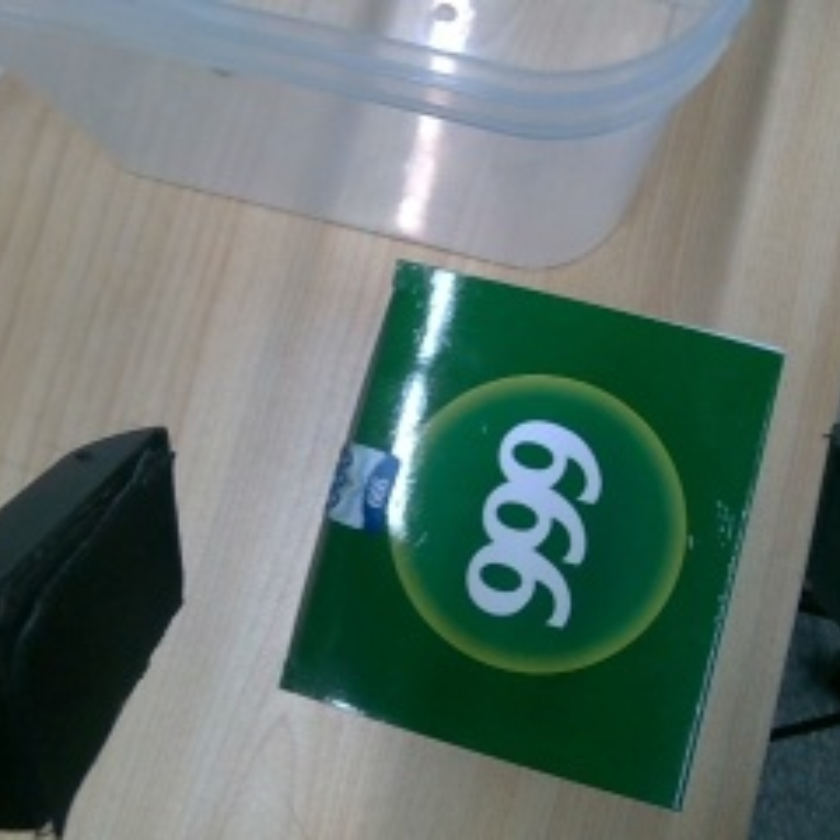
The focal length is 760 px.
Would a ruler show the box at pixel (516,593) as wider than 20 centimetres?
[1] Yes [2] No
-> [2] No
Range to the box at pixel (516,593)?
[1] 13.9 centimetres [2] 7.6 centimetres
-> [1] 13.9 centimetres
